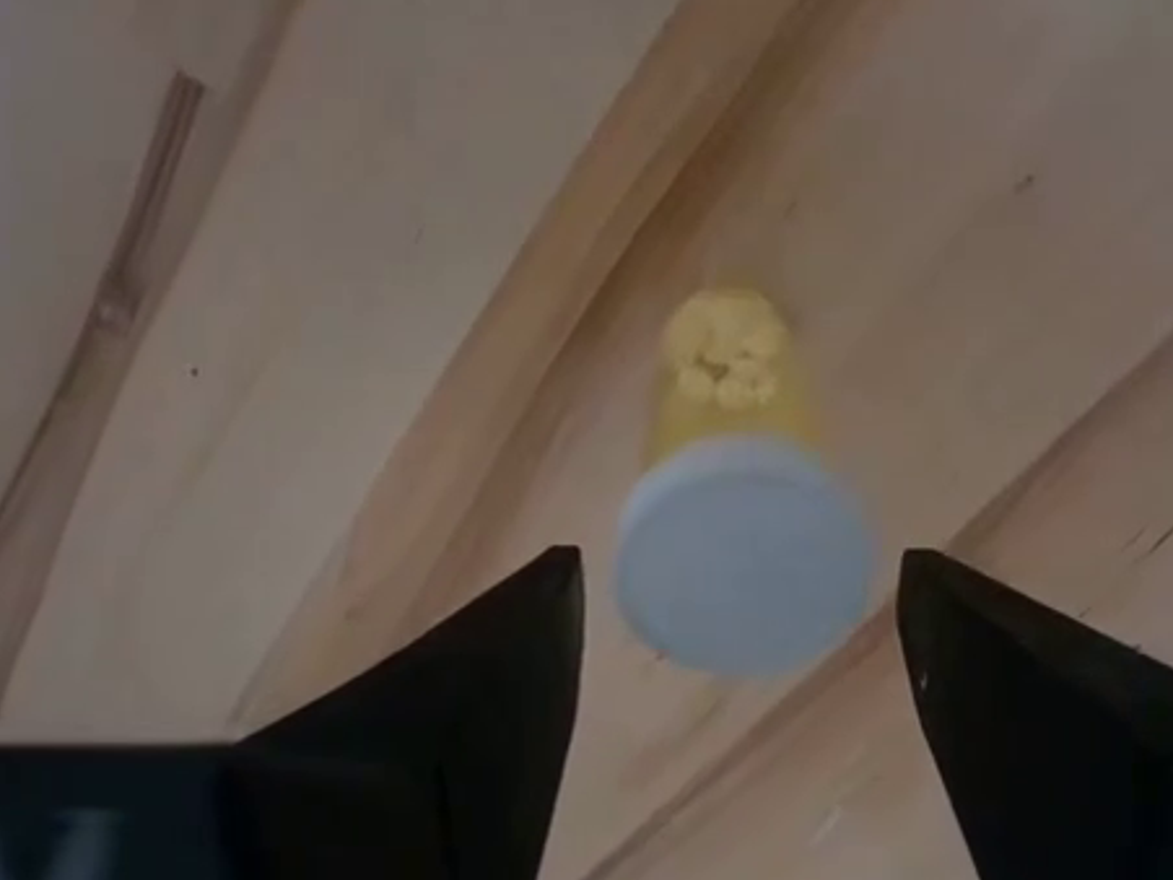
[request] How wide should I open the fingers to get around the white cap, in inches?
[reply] Approx. 1.0 in
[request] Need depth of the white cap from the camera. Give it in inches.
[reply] Approx. 3.2 in
